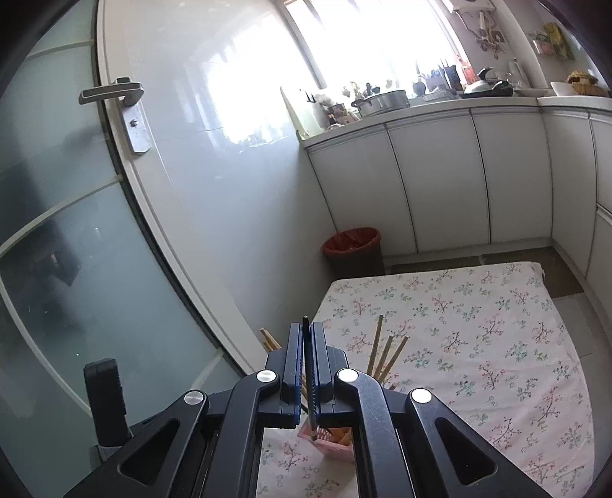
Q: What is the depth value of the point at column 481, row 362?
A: Depth: 0.310 metres.
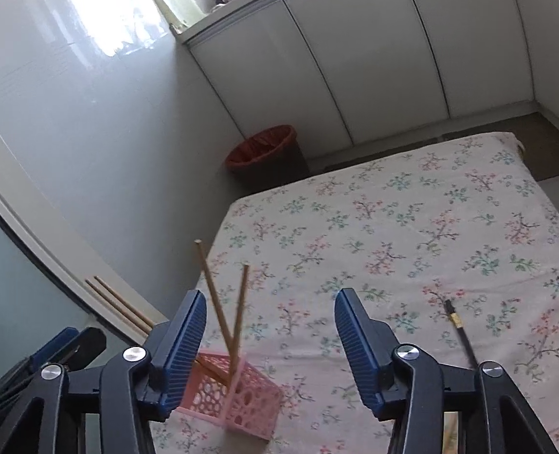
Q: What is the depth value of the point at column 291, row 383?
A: Depth: 0.328 metres.
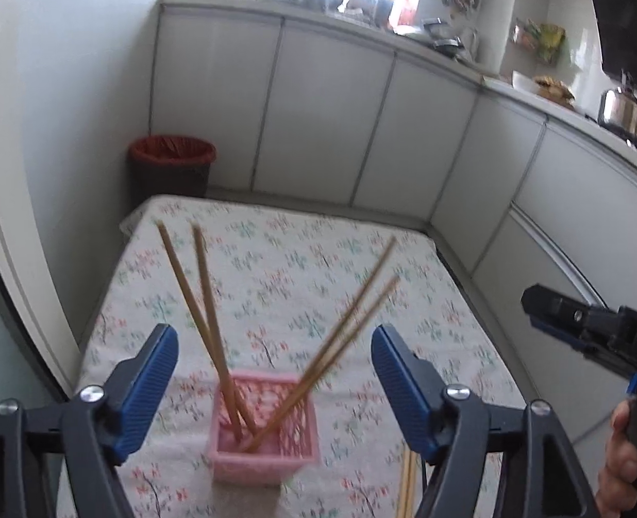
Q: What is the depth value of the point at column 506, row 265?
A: Depth: 0.945 metres.
